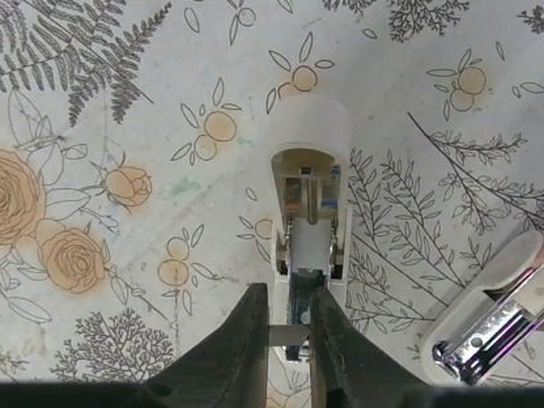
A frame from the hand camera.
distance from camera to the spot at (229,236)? About 20.3 cm from the camera.
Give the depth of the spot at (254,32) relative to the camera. 19.6 cm from the camera.
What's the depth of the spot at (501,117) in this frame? Approximately 18.5 cm.
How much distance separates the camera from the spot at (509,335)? 17.3 cm, roughly.
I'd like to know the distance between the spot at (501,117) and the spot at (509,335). That's roughly 7.9 cm.
